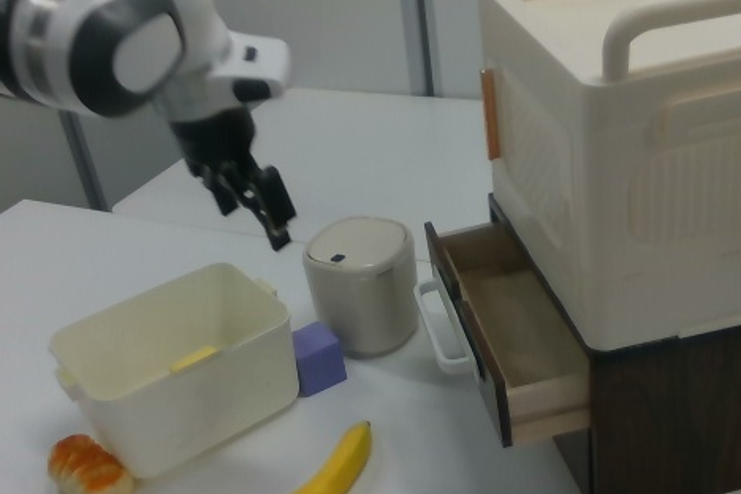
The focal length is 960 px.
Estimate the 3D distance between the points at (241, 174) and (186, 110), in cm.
8.9
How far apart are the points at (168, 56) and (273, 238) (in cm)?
24.3
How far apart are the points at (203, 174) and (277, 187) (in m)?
0.11
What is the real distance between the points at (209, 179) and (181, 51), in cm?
20.6
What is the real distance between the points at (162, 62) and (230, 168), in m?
0.17
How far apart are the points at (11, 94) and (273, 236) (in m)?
0.28
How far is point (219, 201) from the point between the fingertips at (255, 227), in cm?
4.9
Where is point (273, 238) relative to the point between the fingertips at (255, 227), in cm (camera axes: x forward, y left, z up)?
-4.5, -2.4, -1.5
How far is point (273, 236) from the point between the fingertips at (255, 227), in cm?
5.4
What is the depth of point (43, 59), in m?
0.72
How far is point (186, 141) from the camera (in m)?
0.88
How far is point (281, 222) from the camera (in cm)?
92.1
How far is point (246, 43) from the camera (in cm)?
85.6
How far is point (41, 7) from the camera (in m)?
0.73
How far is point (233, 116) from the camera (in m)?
0.87
